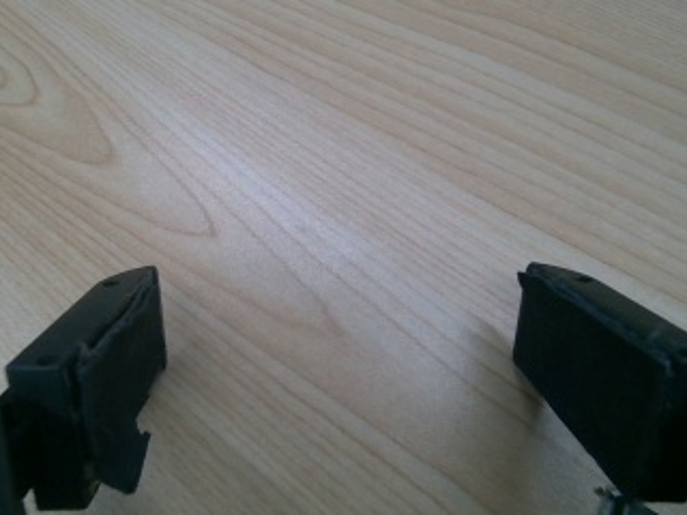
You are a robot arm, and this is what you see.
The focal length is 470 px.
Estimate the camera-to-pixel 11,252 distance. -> 0.123 metres
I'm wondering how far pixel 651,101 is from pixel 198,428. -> 0.172 metres
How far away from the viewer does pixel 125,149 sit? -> 0.137 metres
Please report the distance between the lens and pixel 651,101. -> 0.162 metres
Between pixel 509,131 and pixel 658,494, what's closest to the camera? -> pixel 658,494
